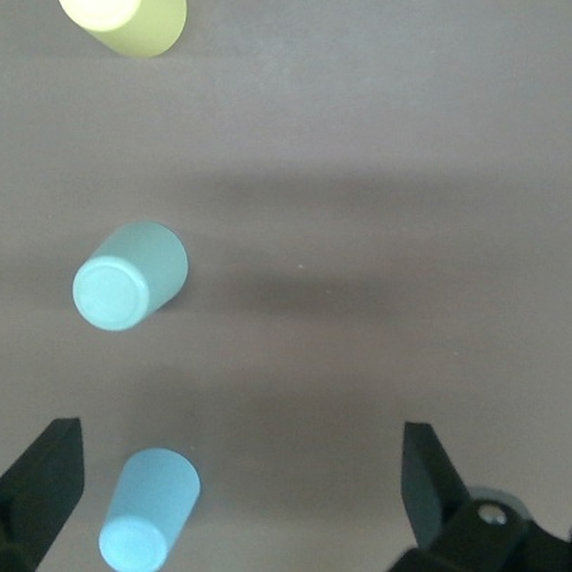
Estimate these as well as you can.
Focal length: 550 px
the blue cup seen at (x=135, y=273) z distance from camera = 15 inches.
